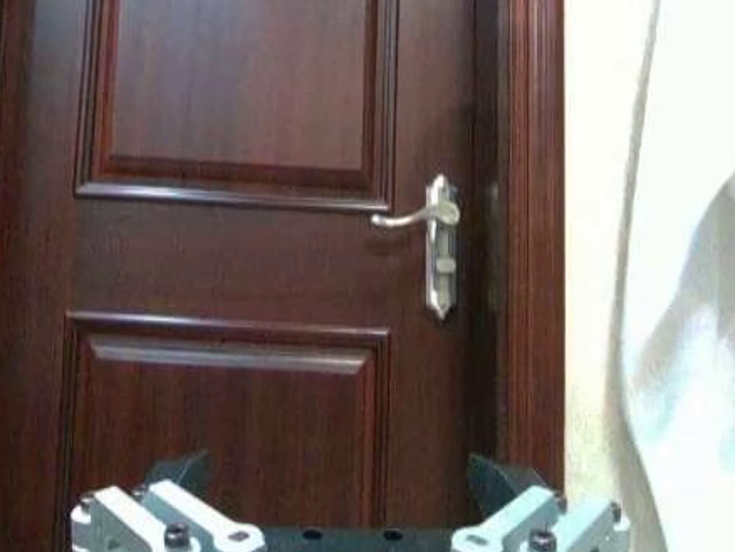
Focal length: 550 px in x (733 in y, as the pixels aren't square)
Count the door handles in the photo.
One handle
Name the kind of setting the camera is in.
Indoors, facing a closed door
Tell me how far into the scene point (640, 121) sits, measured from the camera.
roughly 719 mm
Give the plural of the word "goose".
Geese
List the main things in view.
A dark wooden door with a metal handle, a door frame, a pale wall, some white material on the right, and the gripper's two jaws.
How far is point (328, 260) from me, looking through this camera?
roughly 766 mm
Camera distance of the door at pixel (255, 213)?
roughly 761 mm
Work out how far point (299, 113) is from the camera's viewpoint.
roughly 783 mm
